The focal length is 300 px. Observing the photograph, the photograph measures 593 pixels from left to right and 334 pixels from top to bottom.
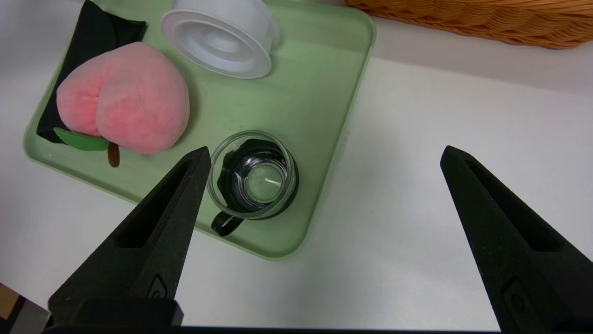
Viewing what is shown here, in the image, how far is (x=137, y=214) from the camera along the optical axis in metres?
0.082

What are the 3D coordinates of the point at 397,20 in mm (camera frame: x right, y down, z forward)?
(102, -154, 310)

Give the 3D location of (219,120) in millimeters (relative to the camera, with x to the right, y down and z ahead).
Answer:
(-87, -53, 329)

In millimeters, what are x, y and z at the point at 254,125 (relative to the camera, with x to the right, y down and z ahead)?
(-47, -46, 319)

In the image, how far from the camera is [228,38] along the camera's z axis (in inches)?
11.31

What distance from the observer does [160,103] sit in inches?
10.68

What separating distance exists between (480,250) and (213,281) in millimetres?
260

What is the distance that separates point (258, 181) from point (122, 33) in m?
0.261

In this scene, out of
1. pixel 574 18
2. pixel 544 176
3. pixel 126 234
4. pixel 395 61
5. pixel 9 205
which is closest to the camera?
pixel 126 234

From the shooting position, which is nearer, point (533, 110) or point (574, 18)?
point (574, 18)

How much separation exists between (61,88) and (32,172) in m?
0.172

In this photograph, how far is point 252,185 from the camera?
0.303 meters

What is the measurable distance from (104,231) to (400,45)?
37.7cm

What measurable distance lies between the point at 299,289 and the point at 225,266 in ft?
0.251

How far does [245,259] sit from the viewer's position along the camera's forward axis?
29.2 cm

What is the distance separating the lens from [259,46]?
0.864 ft

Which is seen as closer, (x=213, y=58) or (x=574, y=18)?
(x=574, y=18)

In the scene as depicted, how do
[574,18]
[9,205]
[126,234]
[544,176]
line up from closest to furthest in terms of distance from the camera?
[126,234], [574,18], [544,176], [9,205]

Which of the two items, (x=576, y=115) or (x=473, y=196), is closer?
(x=473, y=196)

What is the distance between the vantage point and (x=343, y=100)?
0.304m

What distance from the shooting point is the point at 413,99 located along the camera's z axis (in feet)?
0.960

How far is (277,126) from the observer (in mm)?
313

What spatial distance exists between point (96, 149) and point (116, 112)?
2.12 inches
